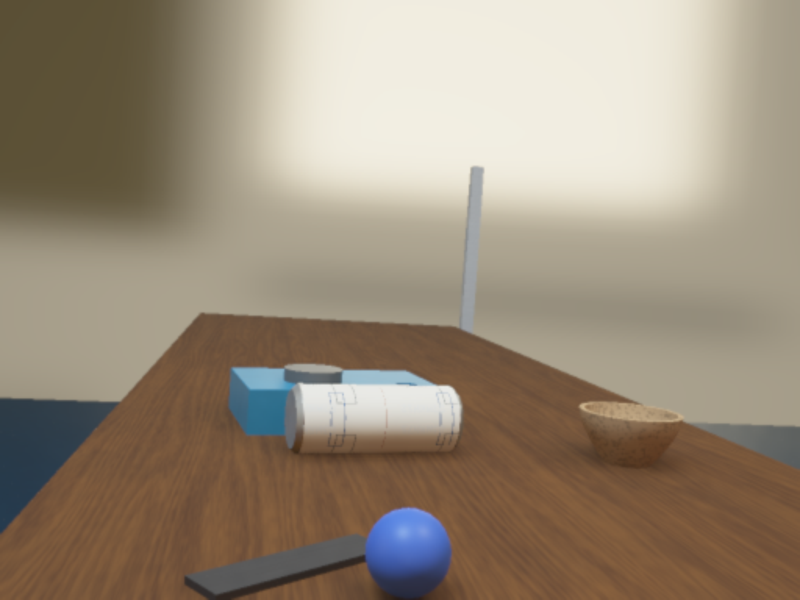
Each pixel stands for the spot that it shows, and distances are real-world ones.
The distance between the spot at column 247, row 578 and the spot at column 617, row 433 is 361 millimeters.
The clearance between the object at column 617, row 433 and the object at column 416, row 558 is 291 millimeters.
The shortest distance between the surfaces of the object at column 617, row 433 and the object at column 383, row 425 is 98 millimeters.
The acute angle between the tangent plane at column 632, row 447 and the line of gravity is 31 degrees.
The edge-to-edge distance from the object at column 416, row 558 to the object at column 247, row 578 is 24 millimeters.
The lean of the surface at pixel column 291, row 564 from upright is 89 degrees.
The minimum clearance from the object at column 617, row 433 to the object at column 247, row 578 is 273 millimeters.
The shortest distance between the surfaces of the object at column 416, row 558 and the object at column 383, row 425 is 225 millimeters.
